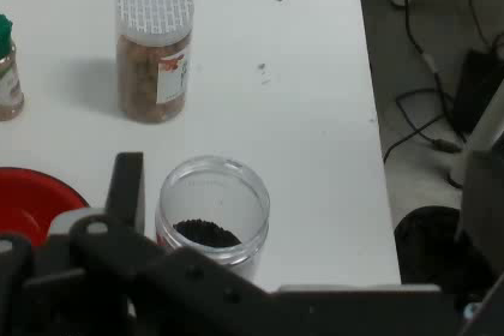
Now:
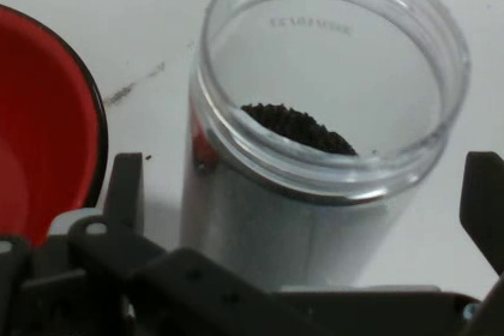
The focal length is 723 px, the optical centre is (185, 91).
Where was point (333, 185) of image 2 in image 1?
[220, 258]
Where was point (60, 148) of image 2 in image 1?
hidden
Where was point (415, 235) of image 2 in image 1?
[288, 282]
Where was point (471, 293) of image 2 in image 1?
hidden
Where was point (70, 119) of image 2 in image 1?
hidden
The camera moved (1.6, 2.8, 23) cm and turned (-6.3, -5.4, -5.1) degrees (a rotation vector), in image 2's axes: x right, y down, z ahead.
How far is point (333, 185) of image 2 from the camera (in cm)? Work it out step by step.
Match in image 1: (220, 258)
Lens distortion: small
Corrected for the turn = (220, 258) rotated by (6.3, 5.4, 5.1) degrees = (276, 182)
Disparity in x = 276 - 333 = -57 px
Pixels from centre = 276 - 185 = 91 px
Depth = (focal length × move right - pixels from centre × move ahead) / disparity = (723 × 1.6 - 91 × 23) / (-57) = (1156.8 - 2093) / (-57) = -936.2 / (-57) = 16.4 cm
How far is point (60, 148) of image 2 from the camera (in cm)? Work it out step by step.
Match in image 1: hidden, so can't triangulate
Depth ≈ 31.2 cm
